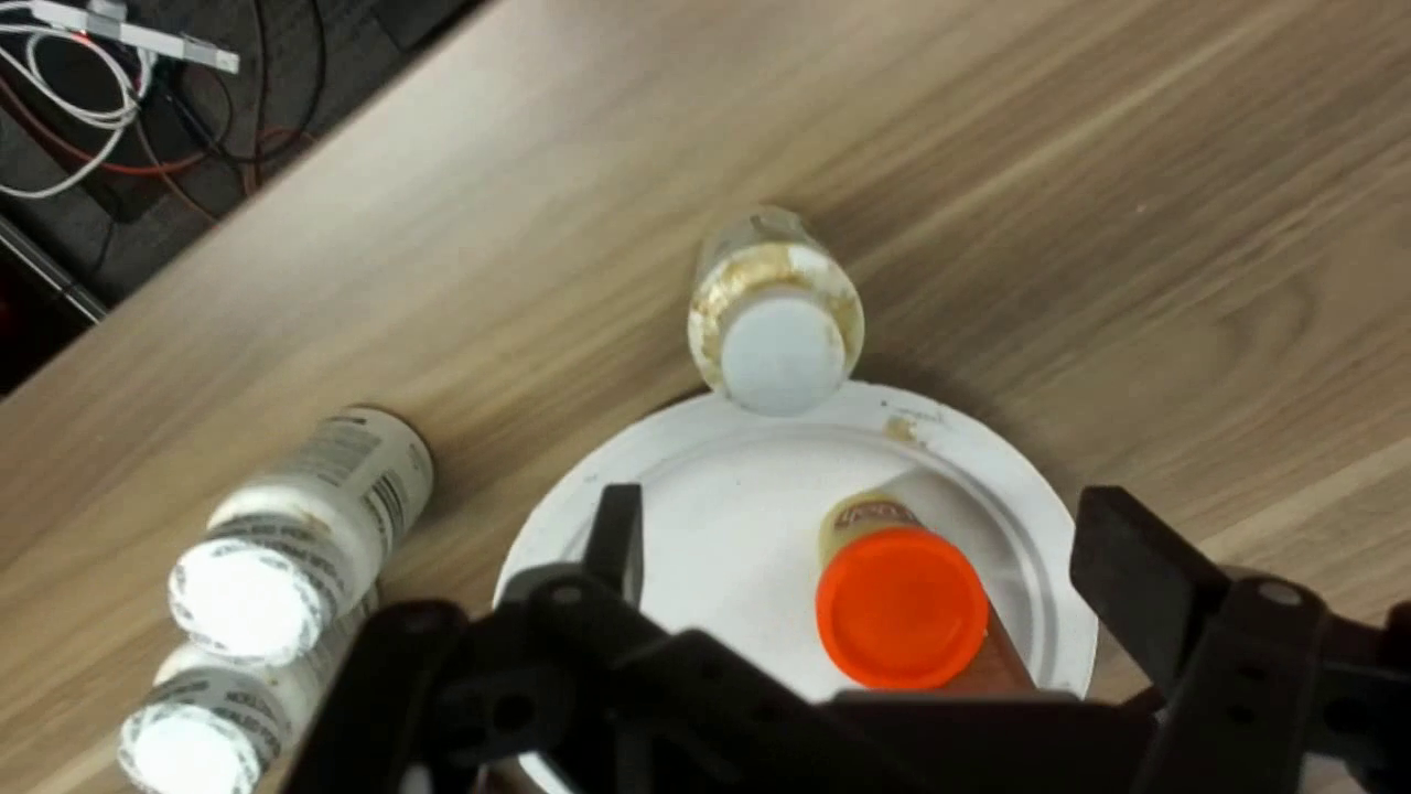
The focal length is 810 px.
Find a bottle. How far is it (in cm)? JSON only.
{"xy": [776, 304], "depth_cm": 16.7}
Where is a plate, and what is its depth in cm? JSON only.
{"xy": [742, 475], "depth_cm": 28.5}
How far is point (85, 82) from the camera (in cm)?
123.8
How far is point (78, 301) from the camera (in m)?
1.281
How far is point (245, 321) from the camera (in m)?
0.269
